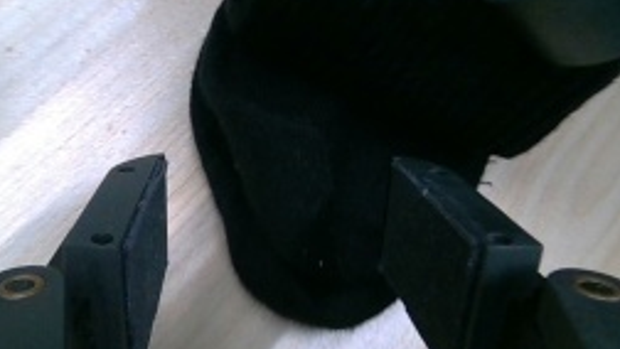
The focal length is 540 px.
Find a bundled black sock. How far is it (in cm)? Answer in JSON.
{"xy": [365, 70], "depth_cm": 10.7}
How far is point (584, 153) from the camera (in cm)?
15.8
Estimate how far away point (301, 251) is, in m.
0.12
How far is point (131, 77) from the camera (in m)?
0.13
